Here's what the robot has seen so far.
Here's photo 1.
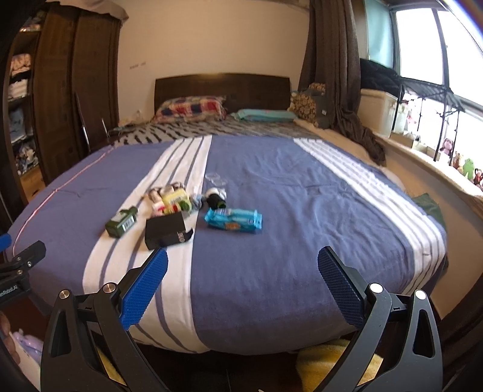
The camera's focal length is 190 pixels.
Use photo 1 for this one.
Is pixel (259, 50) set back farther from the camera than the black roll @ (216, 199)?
yep

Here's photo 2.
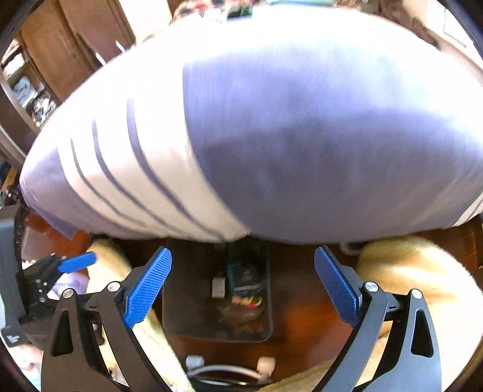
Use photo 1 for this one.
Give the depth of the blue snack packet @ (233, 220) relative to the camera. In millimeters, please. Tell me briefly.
The distance from the camera to the blue snack packet @ (233, 220) is 316 mm.

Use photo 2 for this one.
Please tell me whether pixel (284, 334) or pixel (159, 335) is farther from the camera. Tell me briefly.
Checking pixel (284, 334) against pixel (159, 335), the farther from the camera turns out to be pixel (284, 334).

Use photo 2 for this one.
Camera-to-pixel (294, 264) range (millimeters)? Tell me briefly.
The depth of pixel (294, 264) is 482 mm.

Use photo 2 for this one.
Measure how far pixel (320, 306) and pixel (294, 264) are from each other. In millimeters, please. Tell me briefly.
Measured point to point, pixel (320, 306) and pixel (294, 264) are 151 mm apart.

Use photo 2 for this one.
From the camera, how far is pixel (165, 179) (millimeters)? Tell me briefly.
The distance from the camera to pixel (165, 179) is 144 mm.

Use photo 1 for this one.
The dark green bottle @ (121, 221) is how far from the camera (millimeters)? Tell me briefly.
In camera coordinates, the dark green bottle @ (121, 221) has a depth of 297 mm.

